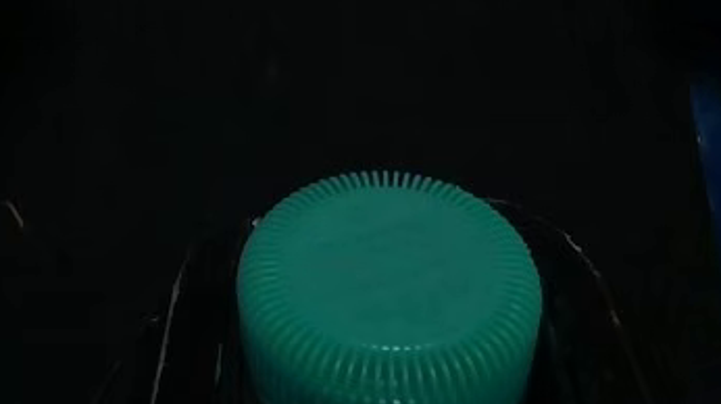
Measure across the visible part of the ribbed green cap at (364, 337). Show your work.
Physical span ≈ 2.4 cm
Opposite edges: (240, 337), (536, 337)
Apparent span = 536 − 240 = 296 px
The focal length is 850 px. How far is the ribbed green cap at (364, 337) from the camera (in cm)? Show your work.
Depth = focal length × physical span / apparent span = 850 × 2.4 / 296 = 6.9 cm
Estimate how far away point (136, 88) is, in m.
0.696
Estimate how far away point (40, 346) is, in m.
0.635
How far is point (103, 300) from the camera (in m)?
0.649
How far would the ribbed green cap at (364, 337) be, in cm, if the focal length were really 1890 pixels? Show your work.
Depth = focal length × physical span / apparent span = 1890 × 2.4 / 296 = 15.3 cm
